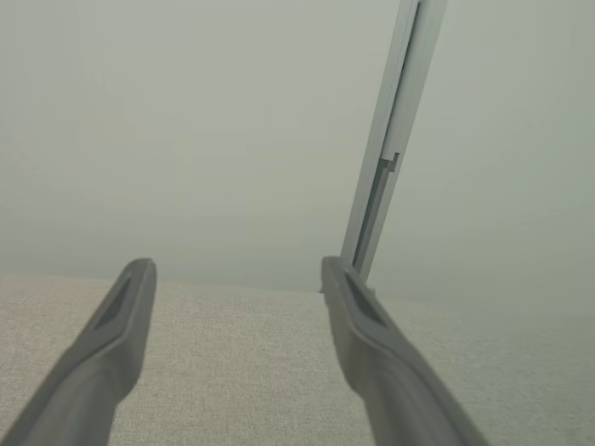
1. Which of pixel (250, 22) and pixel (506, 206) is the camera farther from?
pixel (506, 206)
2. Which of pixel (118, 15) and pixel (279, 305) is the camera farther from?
pixel (118, 15)
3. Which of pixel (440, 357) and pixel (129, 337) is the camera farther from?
pixel (440, 357)
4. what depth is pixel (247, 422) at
approx. 274 mm
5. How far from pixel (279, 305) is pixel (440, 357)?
approx. 164 mm
